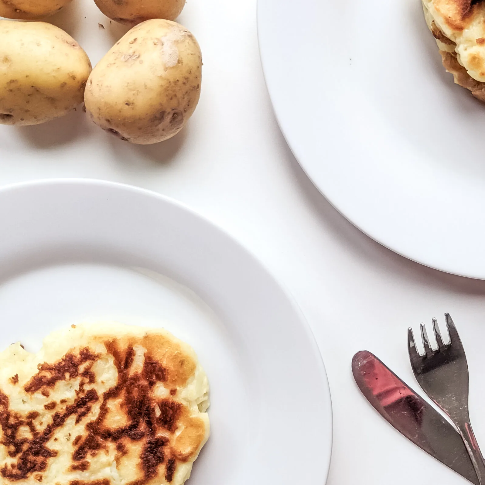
- Find the depth of the potato @ (x=147, y=82).
- 38.3 centimetres.
- Could you work out the distance between the potato @ (x=147, y=82) and the spot at pixel (x=201, y=259)?
- 10.6 centimetres.
- What distance is the spot at pixel (x=126, y=331) from the camera at?
- 42.0 centimetres.
- Checking: how far is the spot at pixel (x=214, y=19) from the spot at pixel (x=126, y=331)?
- 20.0 centimetres.
- Less than 99 centimetres from the camera: is that where the spot at pixel (x=214, y=19) is?
- Yes.
- distance camera the spot at pixel (x=201, y=259)
- 41.7 centimetres.
- What depth would a depth sensor at the camera report for the spot at pixel (x=411, y=40)?
- 43.5 centimetres.
